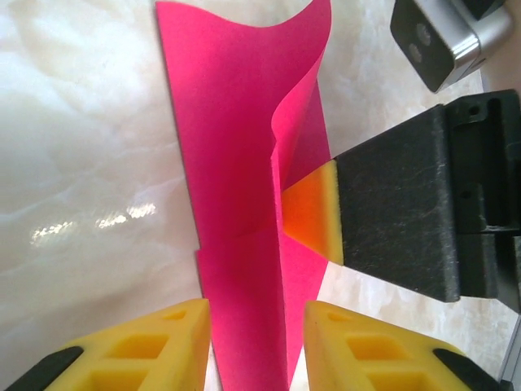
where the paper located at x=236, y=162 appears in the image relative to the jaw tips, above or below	above
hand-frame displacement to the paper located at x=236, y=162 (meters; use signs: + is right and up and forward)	[-0.01, 0.03, 0.05]
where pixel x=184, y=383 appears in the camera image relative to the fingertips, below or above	below
